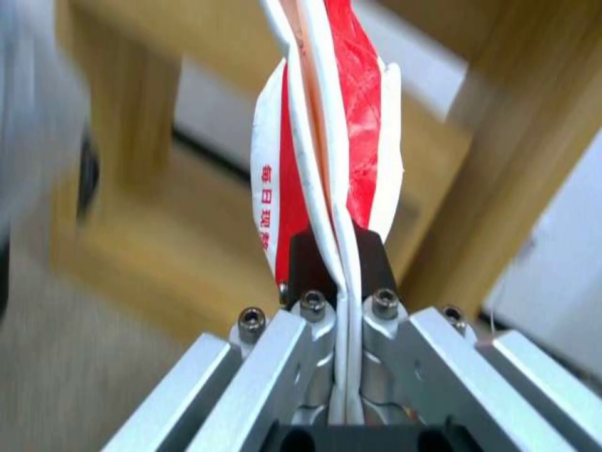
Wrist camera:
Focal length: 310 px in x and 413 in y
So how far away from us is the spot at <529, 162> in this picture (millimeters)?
381 mm
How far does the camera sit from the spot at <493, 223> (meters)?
0.423 m
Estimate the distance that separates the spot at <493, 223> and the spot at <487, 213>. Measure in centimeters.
1.3 cm
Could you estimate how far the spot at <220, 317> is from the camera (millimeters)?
605 mm
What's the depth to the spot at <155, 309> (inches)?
24.3 in
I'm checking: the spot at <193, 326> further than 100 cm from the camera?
No
